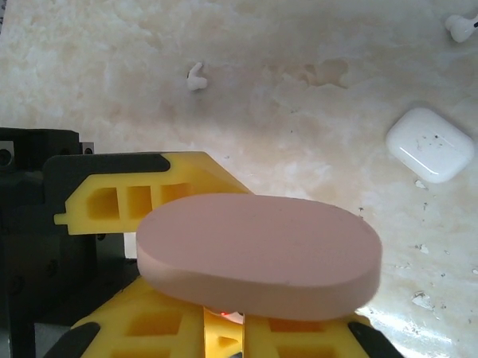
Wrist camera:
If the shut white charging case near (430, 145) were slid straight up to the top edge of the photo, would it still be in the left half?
no
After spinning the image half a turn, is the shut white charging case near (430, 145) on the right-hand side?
no
